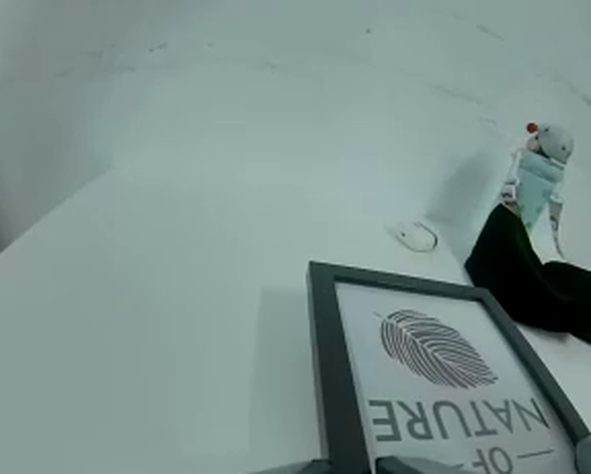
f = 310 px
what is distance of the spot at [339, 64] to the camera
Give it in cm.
43.4 cm.

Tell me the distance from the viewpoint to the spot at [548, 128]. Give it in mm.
360 mm.

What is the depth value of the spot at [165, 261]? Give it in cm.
28.3 cm.

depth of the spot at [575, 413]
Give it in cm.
11.4 cm.

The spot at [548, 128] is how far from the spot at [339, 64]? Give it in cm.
31.2 cm.

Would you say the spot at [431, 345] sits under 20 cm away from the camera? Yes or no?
Yes.

